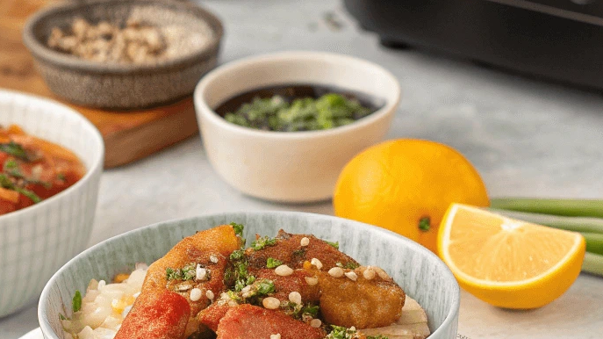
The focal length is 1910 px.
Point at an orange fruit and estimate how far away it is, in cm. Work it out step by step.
Position in the image: (406, 188)
Edges: (334, 191), (484, 184)
Apparent size = √((484 - 334)² + (191 - 184)²) = 150 px
Actual size ≈ 6.3 cm
Depth = focal length · actual size / apparent size = 1910 · 6.3 / 150 = 80.2 cm
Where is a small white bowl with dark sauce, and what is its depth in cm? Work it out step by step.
Position in the image: (289, 128)
Edges: (202, 139), (398, 97)
Apparent size = √((398 - 202)² + (139 - 97)²) = 200 px
Actual size ≈ 9.3 cm
Depth = focal length · actual size / apparent size = 1910 · 9.3 / 200 = 88.8 cm
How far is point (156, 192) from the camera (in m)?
0.90
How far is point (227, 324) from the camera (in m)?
0.65
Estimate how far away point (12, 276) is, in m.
0.76
